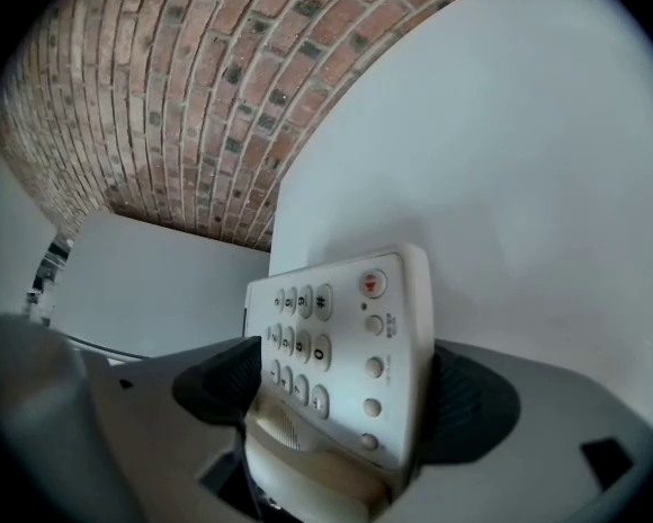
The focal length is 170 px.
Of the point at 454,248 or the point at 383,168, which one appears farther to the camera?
the point at 383,168

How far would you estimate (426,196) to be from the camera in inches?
4.30

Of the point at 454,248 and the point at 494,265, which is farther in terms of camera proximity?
the point at 454,248

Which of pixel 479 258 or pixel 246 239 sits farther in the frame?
pixel 246 239

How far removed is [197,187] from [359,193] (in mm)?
585

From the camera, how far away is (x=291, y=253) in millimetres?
298

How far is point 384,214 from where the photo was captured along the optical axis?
0.460 feet

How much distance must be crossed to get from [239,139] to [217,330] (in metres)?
0.616

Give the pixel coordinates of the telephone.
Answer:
[338, 355]

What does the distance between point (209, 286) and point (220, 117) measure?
55.2cm

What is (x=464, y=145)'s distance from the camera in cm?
8.5

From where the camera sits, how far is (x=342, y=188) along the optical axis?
0.203 meters

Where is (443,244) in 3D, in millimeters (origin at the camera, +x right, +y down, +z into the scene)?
(75, -11, 95)

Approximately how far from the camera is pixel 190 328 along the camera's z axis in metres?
0.488

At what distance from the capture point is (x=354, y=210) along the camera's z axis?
17.6 cm

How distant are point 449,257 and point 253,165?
20.64 inches

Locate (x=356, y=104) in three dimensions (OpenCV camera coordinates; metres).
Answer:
(0.047, -0.267, 0.223)

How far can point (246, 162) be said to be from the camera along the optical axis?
0.423m
